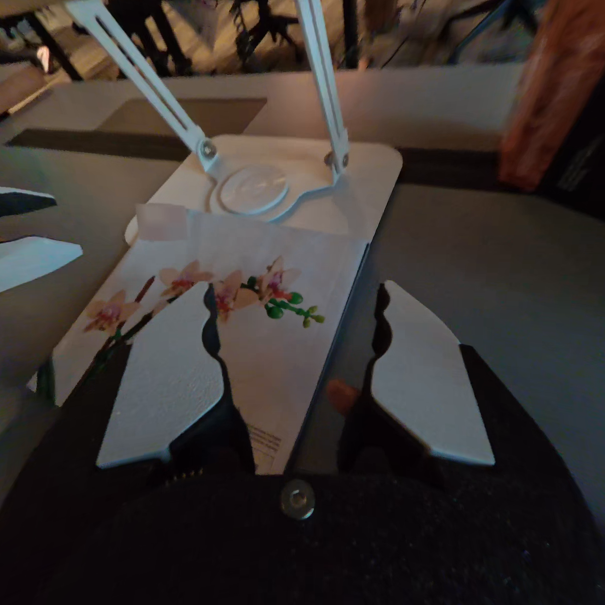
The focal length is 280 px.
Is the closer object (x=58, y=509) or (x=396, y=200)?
(x=58, y=509)

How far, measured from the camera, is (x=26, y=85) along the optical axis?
0.528 metres

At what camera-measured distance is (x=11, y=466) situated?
173 mm

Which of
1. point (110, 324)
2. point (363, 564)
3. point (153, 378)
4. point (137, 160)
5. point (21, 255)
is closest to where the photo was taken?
point (363, 564)

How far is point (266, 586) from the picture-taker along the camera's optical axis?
1.58 inches

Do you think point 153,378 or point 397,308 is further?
point 397,308

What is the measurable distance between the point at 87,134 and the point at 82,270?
28.0 cm

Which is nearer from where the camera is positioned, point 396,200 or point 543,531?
point 543,531

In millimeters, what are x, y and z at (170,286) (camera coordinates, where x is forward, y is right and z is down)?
(221, -102, -13)

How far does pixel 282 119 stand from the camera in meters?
0.321

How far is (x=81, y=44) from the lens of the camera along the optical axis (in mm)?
3248

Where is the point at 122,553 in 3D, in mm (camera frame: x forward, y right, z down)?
(43, -27, 38)

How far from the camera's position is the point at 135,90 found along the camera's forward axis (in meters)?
0.453

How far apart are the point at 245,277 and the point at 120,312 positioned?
0.332 feet

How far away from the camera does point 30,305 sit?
244mm

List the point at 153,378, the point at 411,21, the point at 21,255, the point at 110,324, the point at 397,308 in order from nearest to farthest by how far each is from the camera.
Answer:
the point at 153,378 < the point at 397,308 < the point at 21,255 < the point at 110,324 < the point at 411,21

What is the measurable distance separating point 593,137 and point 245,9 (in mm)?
3746

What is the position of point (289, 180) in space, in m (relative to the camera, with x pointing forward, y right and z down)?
(0.250, -0.011, -0.108)

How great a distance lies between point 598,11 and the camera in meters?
0.130

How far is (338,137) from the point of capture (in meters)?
0.200

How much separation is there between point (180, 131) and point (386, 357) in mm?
267

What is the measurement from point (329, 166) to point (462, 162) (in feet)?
0.353

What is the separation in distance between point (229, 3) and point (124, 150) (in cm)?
370.7
